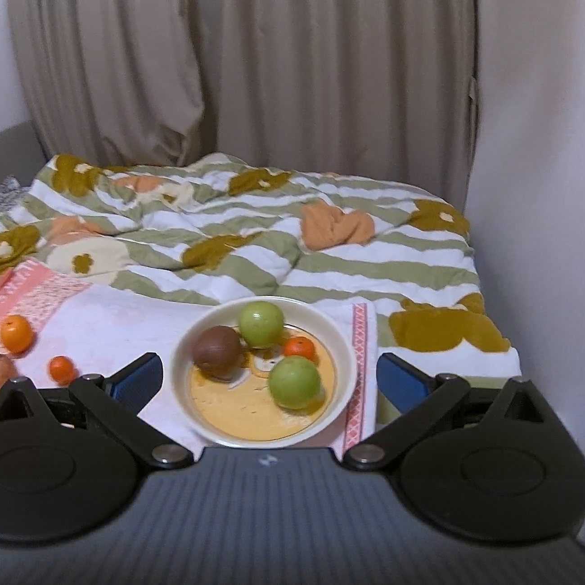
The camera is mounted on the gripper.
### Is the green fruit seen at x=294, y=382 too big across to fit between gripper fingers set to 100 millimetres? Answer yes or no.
No.

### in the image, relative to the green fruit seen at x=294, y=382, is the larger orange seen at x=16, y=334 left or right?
Left.

